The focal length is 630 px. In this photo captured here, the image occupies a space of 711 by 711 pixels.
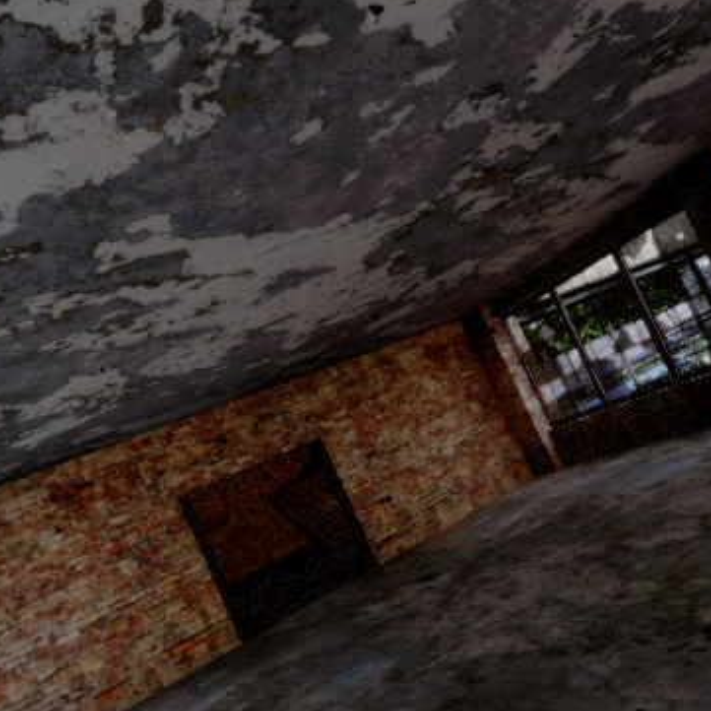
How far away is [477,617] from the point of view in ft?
16.5

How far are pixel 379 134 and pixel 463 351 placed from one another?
8.27 meters

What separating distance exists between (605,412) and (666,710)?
25.5 ft

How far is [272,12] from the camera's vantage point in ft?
8.08

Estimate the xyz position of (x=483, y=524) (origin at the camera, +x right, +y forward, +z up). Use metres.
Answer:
(1.87, 8.97, -2.51)

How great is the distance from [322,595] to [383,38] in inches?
314

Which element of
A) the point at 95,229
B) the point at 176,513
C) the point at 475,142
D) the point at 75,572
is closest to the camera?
the point at 95,229

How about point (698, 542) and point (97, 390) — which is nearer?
point (698, 542)

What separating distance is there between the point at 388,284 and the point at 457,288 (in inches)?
87.5

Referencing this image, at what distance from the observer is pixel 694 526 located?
16.1 feet

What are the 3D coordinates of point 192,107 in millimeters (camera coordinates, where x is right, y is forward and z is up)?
(-673, 2740, 997)

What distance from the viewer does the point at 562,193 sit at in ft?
22.0

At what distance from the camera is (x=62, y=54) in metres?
2.19

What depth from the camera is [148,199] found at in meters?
3.24

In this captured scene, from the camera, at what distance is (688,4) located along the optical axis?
13.0 ft

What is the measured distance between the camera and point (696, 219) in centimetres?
794

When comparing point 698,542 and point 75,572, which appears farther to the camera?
point 75,572

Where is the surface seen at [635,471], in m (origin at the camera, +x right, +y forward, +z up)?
(3.58, 7.96, -1.53)

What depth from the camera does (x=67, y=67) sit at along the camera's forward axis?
225 cm

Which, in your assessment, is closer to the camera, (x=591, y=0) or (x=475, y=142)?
(x=591, y=0)

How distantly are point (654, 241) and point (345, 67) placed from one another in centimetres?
1748

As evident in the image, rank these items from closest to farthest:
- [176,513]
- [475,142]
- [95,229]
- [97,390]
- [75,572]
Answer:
[95,229]
[475,142]
[97,390]
[75,572]
[176,513]

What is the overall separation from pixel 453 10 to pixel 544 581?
4256mm
